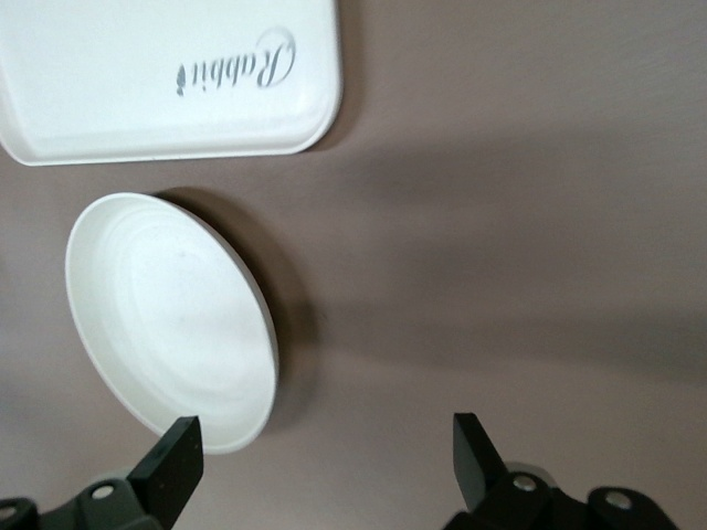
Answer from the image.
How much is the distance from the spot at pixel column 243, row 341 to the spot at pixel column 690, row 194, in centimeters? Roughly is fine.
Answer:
27 centimeters
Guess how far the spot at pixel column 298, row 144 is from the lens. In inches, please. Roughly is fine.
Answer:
Its depth is about 9 inches.
